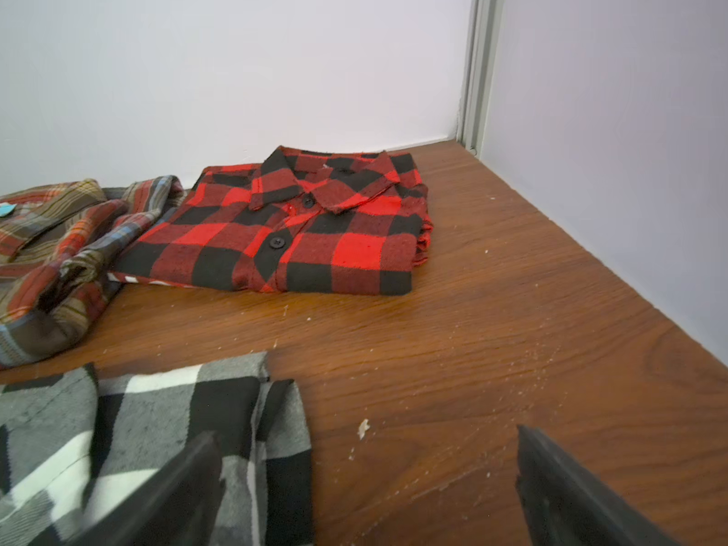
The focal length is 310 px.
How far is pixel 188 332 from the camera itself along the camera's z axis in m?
0.244

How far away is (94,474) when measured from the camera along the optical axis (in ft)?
0.515

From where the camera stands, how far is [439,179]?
45.1 centimetres

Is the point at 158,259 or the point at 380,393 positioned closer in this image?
the point at 380,393

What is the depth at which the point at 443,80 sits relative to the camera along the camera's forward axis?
1.474ft

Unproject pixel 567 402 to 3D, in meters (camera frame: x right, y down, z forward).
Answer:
(0.128, 0.076, 0.204)

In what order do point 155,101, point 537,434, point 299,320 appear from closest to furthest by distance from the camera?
point 537,434
point 299,320
point 155,101

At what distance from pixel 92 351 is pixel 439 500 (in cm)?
27.1

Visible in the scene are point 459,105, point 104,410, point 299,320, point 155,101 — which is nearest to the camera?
point 104,410

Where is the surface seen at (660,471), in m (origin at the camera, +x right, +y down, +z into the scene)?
(0.157, 0.099, 0.175)

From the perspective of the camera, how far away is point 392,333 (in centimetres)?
24.7

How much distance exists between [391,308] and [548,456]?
188mm

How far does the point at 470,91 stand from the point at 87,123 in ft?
1.692

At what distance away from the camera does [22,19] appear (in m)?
0.295

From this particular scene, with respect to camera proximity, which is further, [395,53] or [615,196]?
[395,53]

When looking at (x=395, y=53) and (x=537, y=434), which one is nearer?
(x=537, y=434)

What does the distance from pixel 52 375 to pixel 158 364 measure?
3.18 inches

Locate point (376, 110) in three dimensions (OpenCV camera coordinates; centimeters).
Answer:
(1.6, -21.7, 44.0)

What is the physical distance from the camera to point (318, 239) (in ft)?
0.955

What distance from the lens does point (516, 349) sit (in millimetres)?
235

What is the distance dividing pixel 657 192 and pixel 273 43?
0.414 metres

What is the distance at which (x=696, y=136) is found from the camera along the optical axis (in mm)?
242

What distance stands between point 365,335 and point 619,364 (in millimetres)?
177
